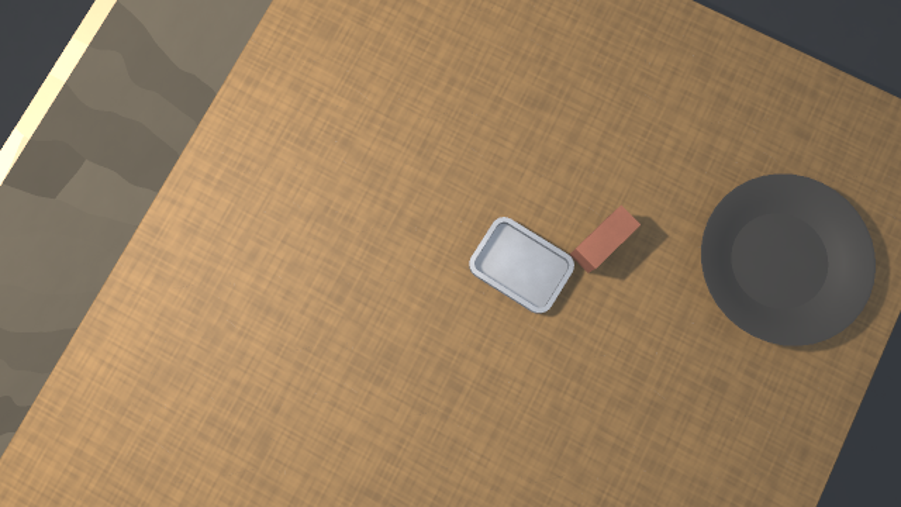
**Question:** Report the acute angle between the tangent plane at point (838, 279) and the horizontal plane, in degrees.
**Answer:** 24

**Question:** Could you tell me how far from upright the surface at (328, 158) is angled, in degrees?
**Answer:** 90

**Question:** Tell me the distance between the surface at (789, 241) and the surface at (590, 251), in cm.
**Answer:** 24

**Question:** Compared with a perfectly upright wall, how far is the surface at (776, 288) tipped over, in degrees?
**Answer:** 90

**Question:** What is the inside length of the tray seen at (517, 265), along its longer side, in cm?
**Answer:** 10

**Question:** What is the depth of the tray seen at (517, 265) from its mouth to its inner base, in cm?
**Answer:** 1

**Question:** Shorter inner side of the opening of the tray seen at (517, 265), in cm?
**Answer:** 7

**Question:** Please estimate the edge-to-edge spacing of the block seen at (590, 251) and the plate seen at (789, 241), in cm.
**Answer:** 8

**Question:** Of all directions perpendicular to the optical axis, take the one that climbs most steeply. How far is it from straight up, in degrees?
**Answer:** 82

